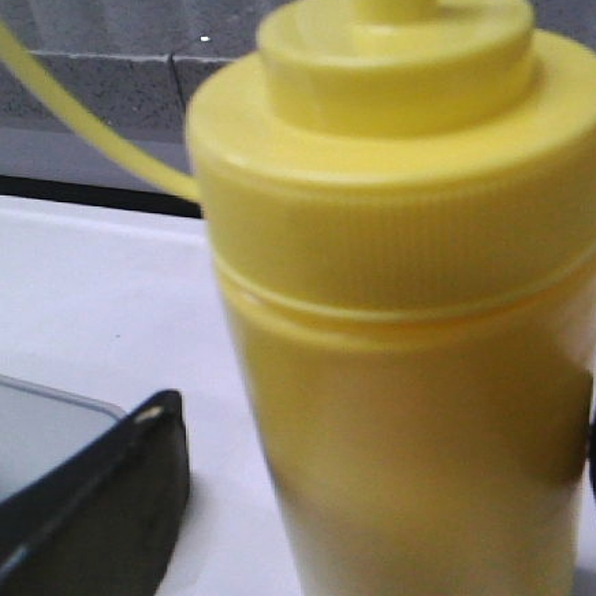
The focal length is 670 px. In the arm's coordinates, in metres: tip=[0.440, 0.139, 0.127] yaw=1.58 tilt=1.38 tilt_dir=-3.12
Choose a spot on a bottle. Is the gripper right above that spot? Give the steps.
Bottle: at (403, 157)
Where the gripper would land: (406, 436)
Error right in the image ≈ 0.004 m
Error up in the image ≈ -0.013 m (measured in the arm's xy plane; from this camera angle, the point appears above the landing spot)
Image right, in the arm's axes = (cos(yaw), sin(yaw)) = (cos(1.58), sin(1.58)) = (-0.009, 1.000)
Image up, in the arm's axes = (-sin(yaw), cos(yaw)) = (-1.000, -0.009)
Move = error right * image right + error up * image up = 0.004 * (-0.009, 1.000) + (-0.013) * (-1.000, -0.009) = (0.013, 0.004) m
Target = tip + move = (0.440, 0.139) + (0.013, 0.004) = (0.453, 0.143) m
Length of the move = sqrt(0.013^2 + 0.004^2) = 0.014 m
Lined up (within 0.02 m)? 0.014 < 0.02, so yes
